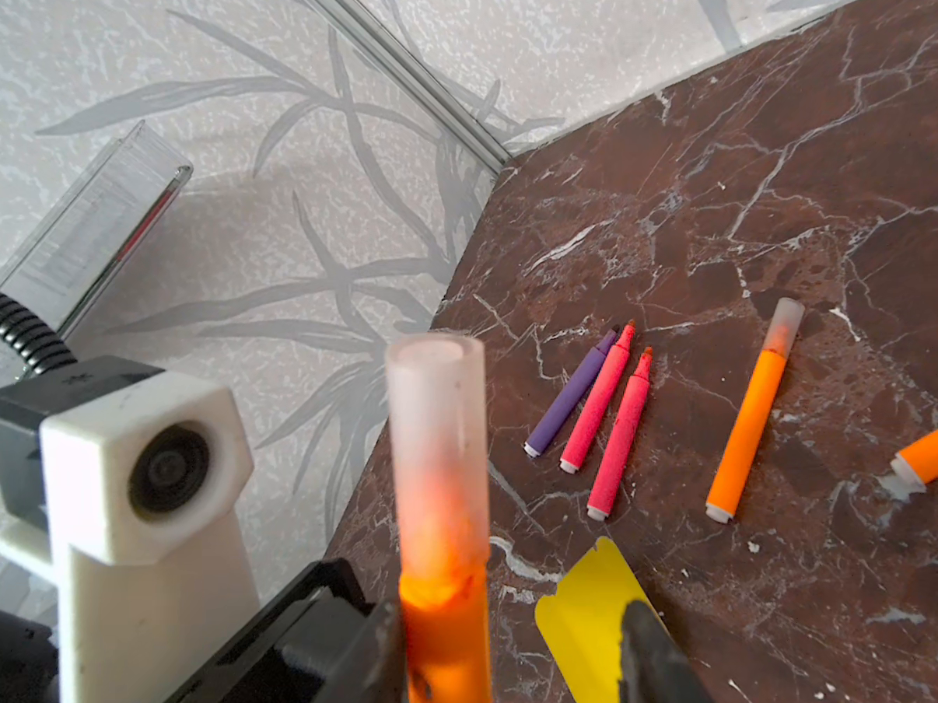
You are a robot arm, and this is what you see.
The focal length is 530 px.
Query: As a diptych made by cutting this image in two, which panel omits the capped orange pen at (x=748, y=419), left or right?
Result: left
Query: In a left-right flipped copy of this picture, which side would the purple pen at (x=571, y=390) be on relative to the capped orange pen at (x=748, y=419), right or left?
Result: right
